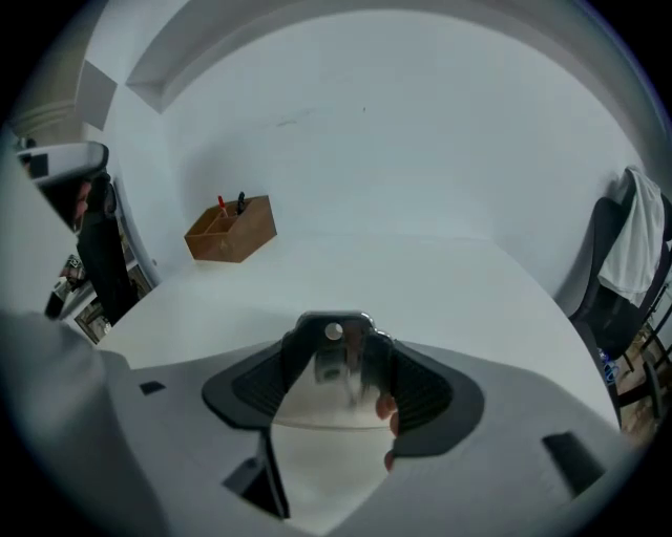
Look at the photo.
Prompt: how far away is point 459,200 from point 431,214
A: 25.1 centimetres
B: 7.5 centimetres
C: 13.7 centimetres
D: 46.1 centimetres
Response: B

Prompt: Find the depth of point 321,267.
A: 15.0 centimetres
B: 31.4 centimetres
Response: B

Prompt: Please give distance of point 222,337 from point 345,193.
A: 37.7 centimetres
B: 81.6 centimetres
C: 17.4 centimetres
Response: A

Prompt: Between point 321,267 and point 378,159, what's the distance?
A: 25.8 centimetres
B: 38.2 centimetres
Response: A

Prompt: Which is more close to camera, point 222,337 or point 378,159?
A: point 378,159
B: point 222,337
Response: B

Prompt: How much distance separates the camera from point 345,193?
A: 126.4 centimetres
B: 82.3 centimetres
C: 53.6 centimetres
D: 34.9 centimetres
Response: D

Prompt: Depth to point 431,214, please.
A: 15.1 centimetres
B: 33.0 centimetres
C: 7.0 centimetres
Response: B

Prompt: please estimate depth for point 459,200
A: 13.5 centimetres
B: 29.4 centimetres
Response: B

